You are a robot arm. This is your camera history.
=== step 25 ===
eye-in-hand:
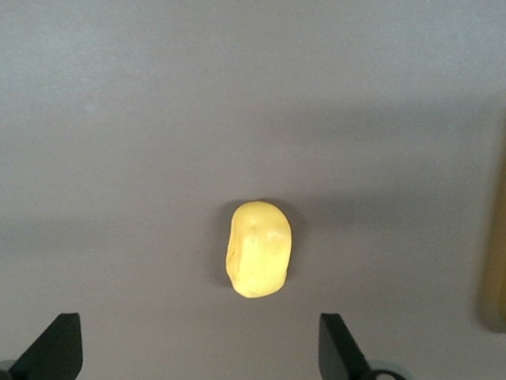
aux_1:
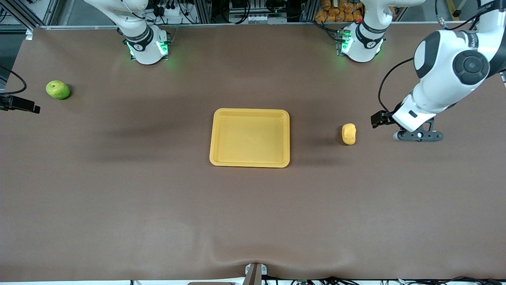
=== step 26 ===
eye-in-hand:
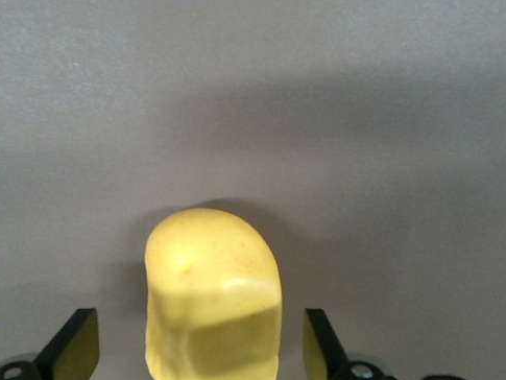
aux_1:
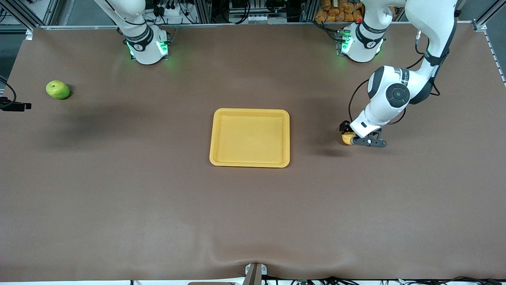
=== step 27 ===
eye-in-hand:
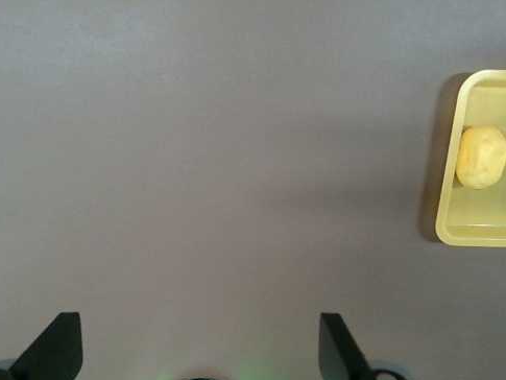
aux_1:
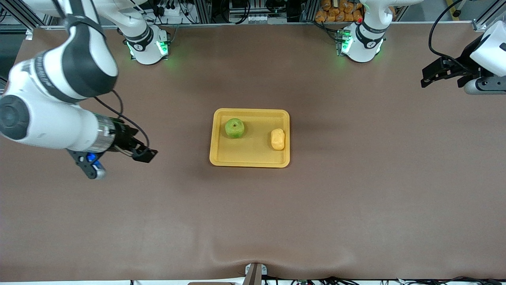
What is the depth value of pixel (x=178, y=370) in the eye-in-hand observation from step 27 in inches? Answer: 28.0 inches
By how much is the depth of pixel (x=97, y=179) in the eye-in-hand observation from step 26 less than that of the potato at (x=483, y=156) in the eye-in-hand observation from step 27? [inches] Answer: 16.2 inches
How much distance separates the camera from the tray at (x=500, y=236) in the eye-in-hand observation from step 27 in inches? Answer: 25.6 inches
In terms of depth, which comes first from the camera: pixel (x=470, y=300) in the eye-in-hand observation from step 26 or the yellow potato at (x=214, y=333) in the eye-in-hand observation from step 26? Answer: the yellow potato at (x=214, y=333) in the eye-in-hand observation from step 26
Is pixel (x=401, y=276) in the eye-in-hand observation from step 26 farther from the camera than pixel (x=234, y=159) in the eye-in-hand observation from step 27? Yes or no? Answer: no
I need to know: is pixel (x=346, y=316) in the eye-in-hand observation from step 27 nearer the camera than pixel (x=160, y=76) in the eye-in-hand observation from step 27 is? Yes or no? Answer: no
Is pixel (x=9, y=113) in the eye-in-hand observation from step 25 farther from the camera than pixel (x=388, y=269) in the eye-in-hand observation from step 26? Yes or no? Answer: yes
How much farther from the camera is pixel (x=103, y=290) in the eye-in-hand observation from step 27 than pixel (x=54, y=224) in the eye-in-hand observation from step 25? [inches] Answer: 10.7 inches
